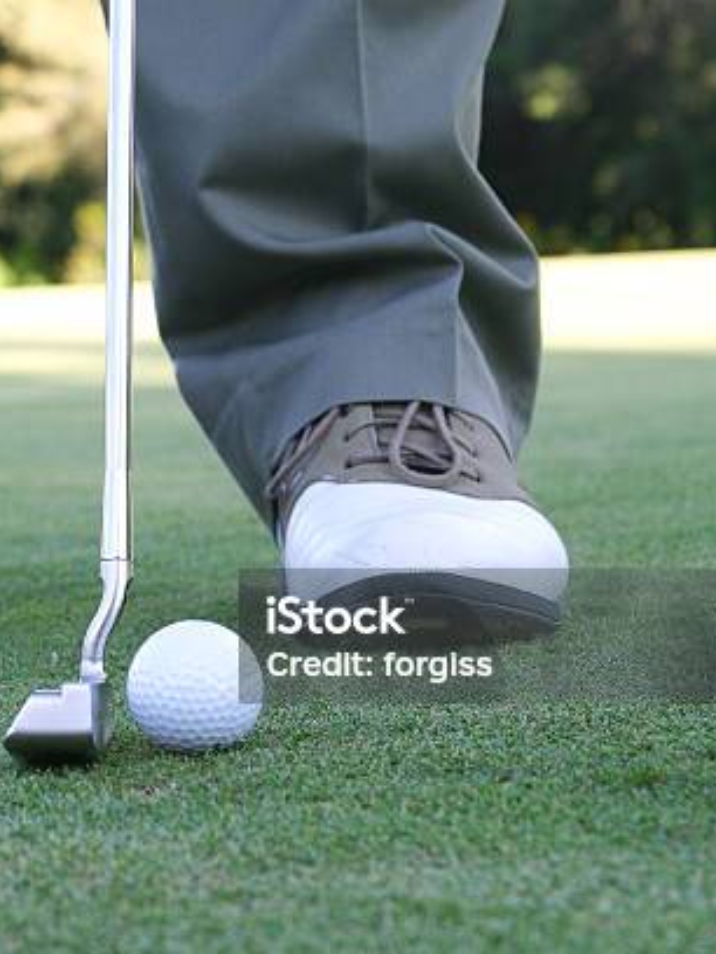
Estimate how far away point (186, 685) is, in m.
0.993
